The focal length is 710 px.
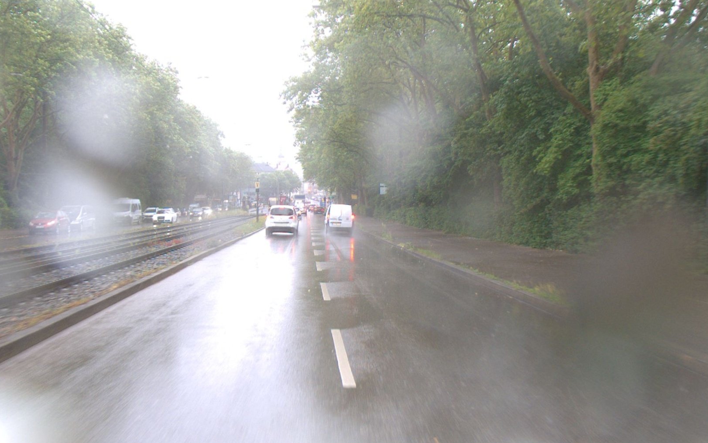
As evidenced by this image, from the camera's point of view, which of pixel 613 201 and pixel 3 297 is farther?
pixel 613 201

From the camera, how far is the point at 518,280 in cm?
1456

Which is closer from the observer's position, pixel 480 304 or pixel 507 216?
pixel 480 304

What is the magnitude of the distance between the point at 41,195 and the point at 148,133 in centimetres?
1780

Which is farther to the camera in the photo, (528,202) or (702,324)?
(528,202)

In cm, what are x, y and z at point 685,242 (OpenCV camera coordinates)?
(738, 44, 1588)

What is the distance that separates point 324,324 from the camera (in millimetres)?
9524

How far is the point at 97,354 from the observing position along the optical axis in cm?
740

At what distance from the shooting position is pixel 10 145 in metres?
57.9

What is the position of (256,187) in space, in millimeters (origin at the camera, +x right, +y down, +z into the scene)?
(-7433, -2480, 53852)

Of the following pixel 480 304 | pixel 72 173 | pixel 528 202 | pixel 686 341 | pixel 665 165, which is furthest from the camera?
pixel 72 173

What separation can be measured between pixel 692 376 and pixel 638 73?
16.2 m

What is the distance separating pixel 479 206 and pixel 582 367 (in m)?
27.8

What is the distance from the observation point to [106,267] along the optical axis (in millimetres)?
18274

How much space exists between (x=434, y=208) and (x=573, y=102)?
28.8 metres

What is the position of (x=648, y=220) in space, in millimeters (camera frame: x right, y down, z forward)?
(7170, -12, 17380)

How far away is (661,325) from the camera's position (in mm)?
8975

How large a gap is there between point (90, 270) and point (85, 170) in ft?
175

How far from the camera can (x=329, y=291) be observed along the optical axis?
529 inches

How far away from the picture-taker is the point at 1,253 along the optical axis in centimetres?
2329

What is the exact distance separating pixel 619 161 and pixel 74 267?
14105mm

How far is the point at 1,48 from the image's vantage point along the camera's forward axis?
5007 centimetres

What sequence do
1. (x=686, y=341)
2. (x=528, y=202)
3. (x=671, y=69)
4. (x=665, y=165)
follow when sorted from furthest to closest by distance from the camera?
(x=528, y=202) → (x=671, y=69) → (x=665, y=165) → (x=686, y=341)
